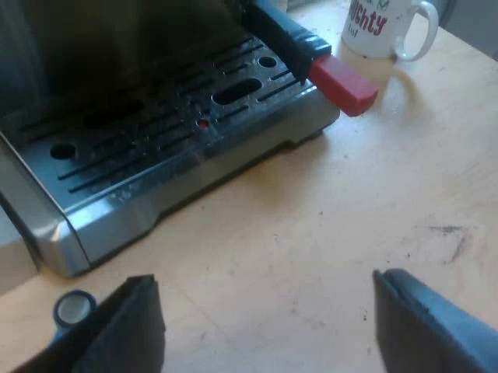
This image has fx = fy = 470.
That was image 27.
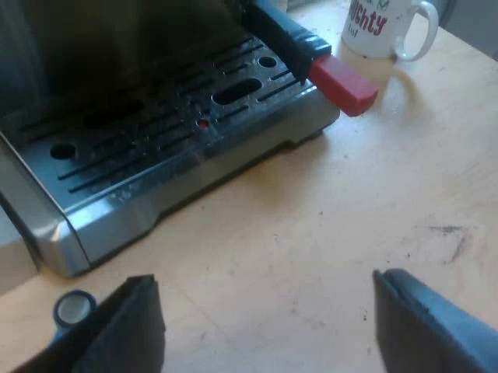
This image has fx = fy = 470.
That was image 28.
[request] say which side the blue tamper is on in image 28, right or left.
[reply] Left.
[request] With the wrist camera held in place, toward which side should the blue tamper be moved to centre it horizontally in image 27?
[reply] Right.
